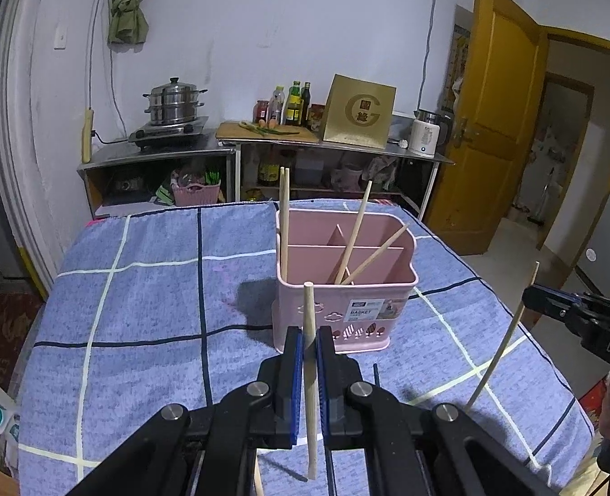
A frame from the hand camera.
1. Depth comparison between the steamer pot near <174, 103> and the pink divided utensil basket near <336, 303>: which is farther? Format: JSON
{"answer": "steamer pot"}
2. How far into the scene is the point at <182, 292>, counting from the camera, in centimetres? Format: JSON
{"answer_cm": 36.6}
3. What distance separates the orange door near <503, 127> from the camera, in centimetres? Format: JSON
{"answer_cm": 132.2}
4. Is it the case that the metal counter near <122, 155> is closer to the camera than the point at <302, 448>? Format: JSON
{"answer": false}
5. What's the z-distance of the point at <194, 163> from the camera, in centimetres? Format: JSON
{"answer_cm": 112.6}
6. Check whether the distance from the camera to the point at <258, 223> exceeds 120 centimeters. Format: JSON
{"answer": false}
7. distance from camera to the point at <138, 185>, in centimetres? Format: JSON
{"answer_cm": 114.5}
